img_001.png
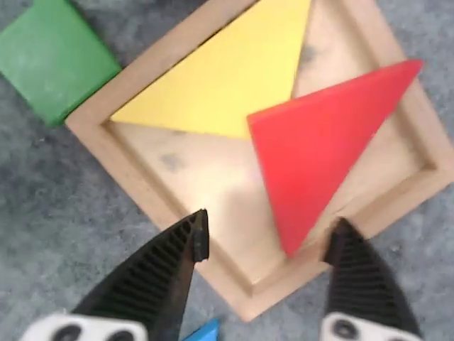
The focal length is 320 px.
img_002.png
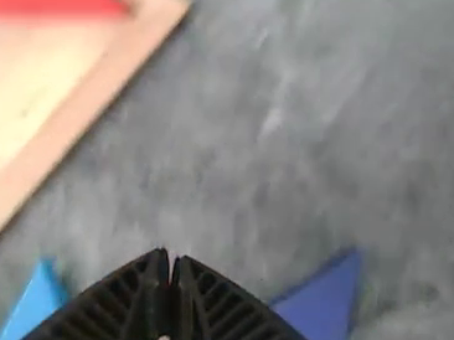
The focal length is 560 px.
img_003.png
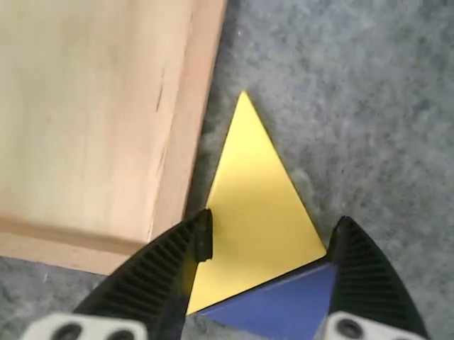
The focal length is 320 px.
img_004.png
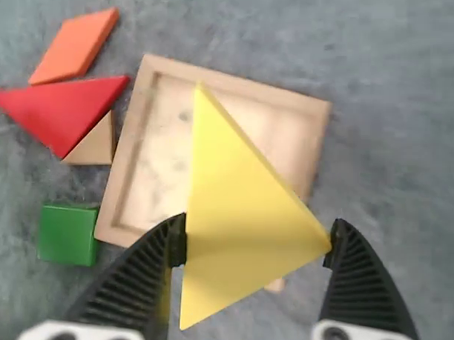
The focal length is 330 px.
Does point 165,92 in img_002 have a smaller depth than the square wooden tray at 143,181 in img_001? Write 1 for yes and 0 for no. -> 0
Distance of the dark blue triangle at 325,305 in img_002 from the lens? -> 7.0 inches.
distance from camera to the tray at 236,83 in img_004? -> 8.7 inches.
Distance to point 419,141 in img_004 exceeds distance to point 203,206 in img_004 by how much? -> 4.0 inches.
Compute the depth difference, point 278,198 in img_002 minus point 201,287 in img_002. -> 2.3 inches.
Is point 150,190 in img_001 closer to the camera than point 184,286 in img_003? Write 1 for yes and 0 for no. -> 0
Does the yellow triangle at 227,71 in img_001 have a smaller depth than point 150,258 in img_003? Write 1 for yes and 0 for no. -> 0
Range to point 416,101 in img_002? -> 7.0 inches.
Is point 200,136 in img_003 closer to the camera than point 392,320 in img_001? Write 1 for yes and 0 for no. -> 0
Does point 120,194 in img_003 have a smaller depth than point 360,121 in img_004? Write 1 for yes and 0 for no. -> 1
